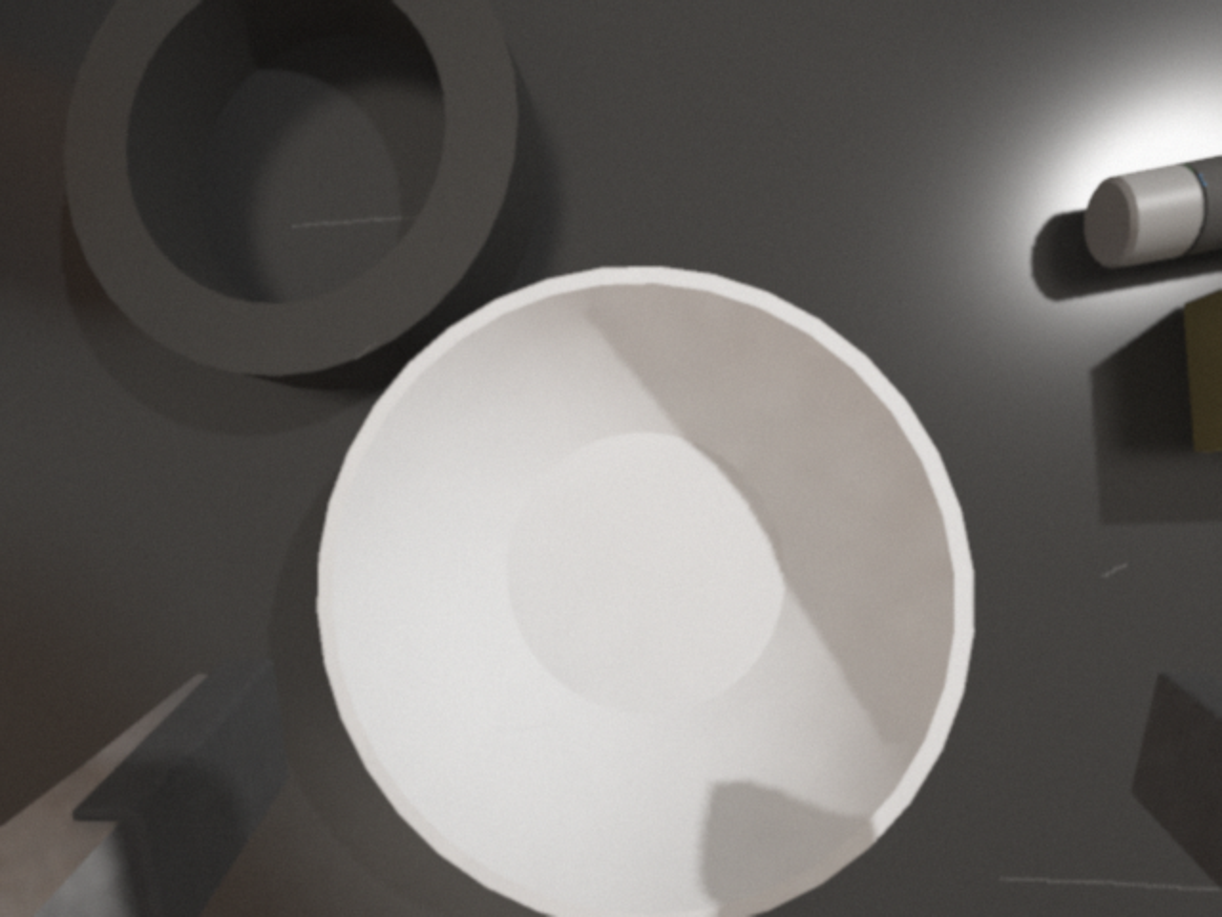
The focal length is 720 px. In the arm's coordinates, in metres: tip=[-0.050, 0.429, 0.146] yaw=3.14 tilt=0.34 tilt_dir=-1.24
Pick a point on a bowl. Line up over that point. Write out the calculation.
Bowl: at (646, 597)
Where the gripper would land: (707, 613)
Offset right in the image ≈ -0.014 m
Offset up in the image ≈ 0.003 m
Image right, in the arm's axes = (cos(yaw), sin(yaw)) = (cos(3.14), sin(3.14)) = (-1.000, 0.002)
Image up, in the arm's axes = (-sin(yaw), cos(yaw)) = (-0.002, -1.000)
Move = offset right * image right + offset up * image up = -0.014 * (-1.000, 0.002) + 0.003 * (-0.002, -1.000) = (0.014, -0.003) m
Target = tip + move = (-0.050, 0.429) + (0.014, -0.003) = (-0.036, 0.426) m
Distance to move = sqrt(0.014^2 + (-0.003)^2) = 0.014 m
Already lined up (within 0.02 m)? 0.014 < 0.02, so yes
